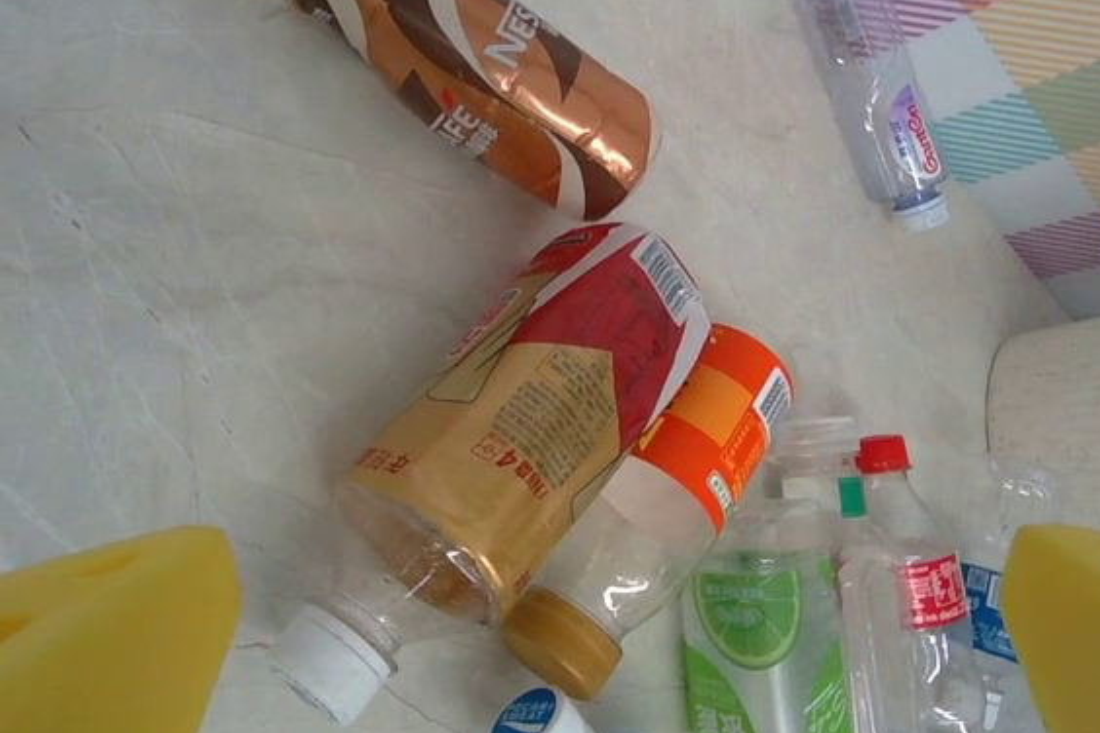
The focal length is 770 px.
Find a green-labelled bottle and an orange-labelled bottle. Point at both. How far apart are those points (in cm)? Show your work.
Green-labelled bottle: at (751, 646), depth ≈ 30.0 cm
Orange-labelled bottle: at (685, 461), depth ≈ 28.3 cm
Gap across the image ≈ 8.3 cm
Depth gap = 30.0 - 28.3 = 1.7 cm
Total distance = √(gap across the image² + depth gap²) = √(8.3² + 1.7²) = 8.5 cm
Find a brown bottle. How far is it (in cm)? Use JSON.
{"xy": [469, 61], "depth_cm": 26.0}
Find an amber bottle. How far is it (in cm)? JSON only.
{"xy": [537, 412], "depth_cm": 23.2}
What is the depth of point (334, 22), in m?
0.265
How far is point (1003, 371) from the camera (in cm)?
62.0
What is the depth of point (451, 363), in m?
0.253
